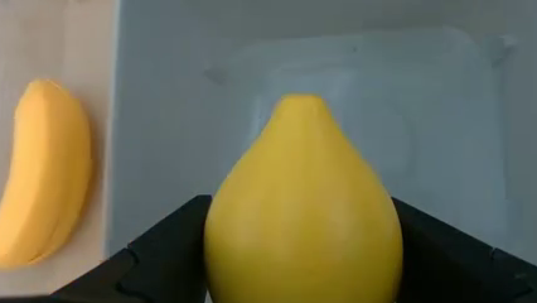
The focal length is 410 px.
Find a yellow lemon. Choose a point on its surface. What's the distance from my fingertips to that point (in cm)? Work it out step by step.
Where the fingertips would meet: pixel (302, 219), depth ≈ 11.0 cm
Yellow lemon: pixel (301, 248), depth ≈ 7.6 cm
Ahead = object depth - fingertip depth = 7.6 - 11.0 = -3.4 cm
Right of the fingertips ≈ -0.3 cm
Down from the fingertips ≈ -0.1 cm
Total distance = sqrt(ahead^2 + right^2 + down^2) = sqrt((-3.4)^2 + (-0.3)^2 + (-0.1)^2) = 3.4 cm
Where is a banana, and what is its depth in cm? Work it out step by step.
Position in the image: (42, 187)
Edge pixels: (28, 266), (67, 88)
Apparent size = sqrt((67 - 28)^2 + (266 - 88)^2) = 182 px
Actual size ≈ 8.6 cm
Depth = focal length * actual size / apparent size = 410 * 8.6 / 182 = 19.4 cm
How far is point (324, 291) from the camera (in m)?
0.07
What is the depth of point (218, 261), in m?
0.08
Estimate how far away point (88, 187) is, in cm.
20.3
